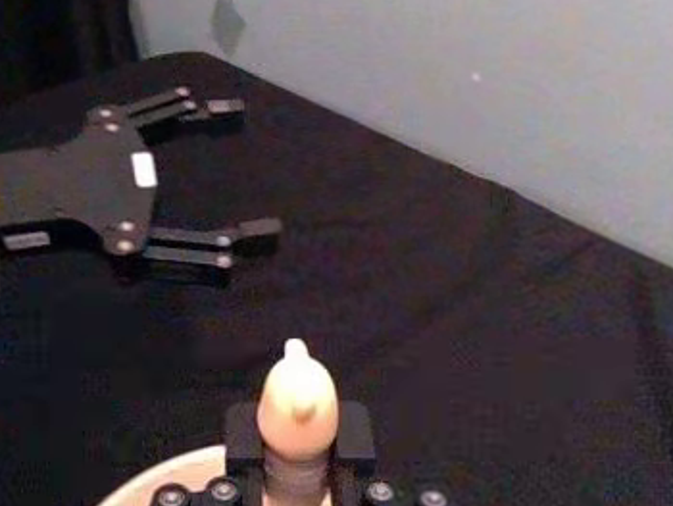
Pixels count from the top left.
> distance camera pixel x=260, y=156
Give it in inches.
24.3 inches
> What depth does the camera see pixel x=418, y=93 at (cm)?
59.3 centimeters
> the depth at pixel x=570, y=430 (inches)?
14.9 inches
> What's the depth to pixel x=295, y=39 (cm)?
68.8 centimeters
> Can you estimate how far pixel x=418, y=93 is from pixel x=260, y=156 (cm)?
13.6 centimeters
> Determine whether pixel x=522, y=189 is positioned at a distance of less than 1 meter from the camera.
Yes
